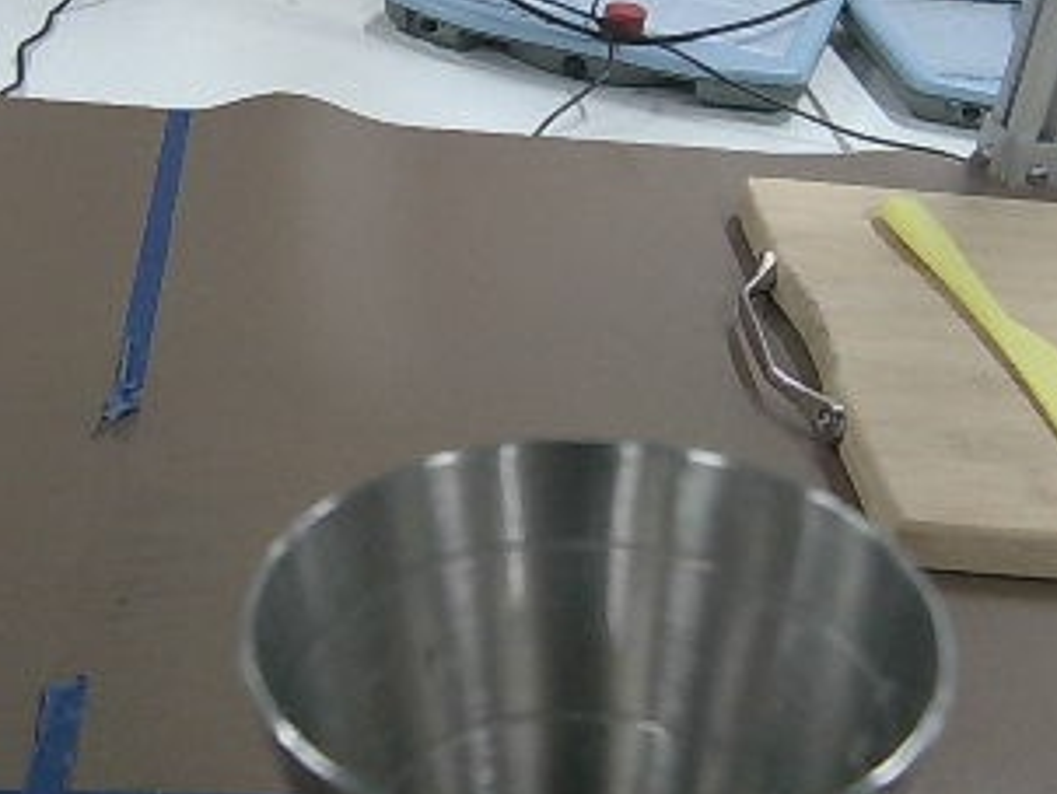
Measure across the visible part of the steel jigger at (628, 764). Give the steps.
Physical span ≈ 7.1 cm
Edge pixels: (281, 764), (915, 764)
Apparent span = 915 - 281 = 634 px
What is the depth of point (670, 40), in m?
1.085
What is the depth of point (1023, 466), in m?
0.503
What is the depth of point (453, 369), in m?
0.553
